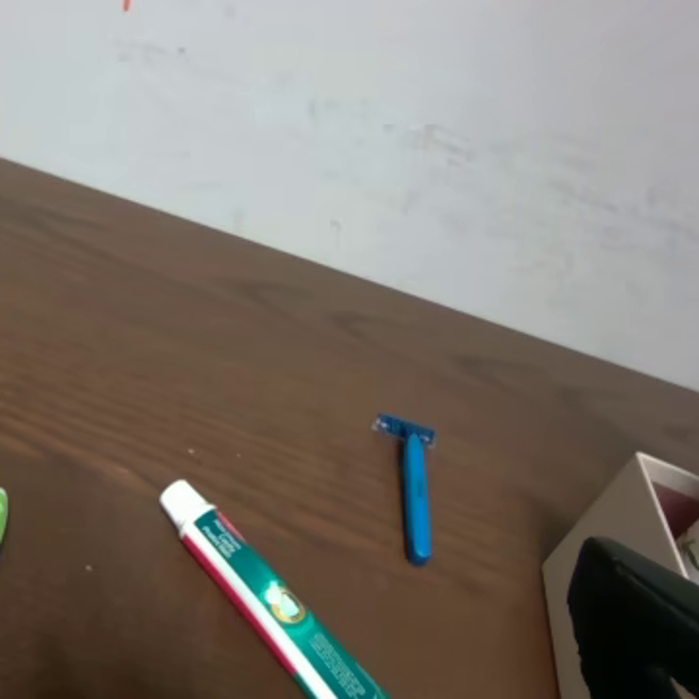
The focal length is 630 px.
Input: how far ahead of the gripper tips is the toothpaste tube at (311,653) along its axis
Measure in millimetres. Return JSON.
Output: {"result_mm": 104}
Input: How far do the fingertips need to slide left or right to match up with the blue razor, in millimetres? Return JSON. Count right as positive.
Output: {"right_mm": 102}
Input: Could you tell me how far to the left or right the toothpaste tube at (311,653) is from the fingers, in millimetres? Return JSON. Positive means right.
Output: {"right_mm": 22}
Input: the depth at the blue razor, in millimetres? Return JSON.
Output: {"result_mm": 403}
